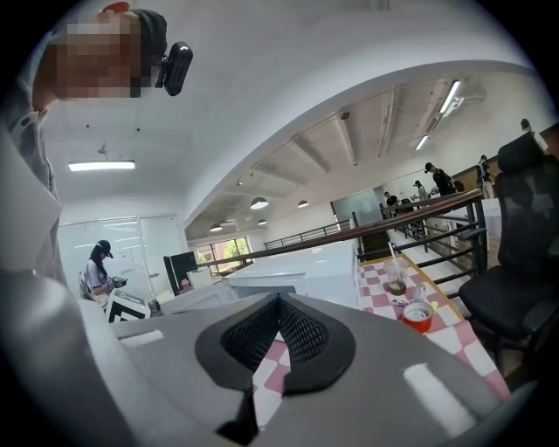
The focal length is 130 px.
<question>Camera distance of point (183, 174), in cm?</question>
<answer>320 cm</answer>
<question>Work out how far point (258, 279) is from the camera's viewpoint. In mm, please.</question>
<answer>398 mm</answer>
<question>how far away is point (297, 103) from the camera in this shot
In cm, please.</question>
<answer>115 cm</answer>
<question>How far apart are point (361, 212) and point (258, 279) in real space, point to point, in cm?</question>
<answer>702 cm</answer>
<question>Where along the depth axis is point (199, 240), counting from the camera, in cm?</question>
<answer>517 cm</answer>
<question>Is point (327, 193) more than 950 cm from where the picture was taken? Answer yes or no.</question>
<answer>no</answer>
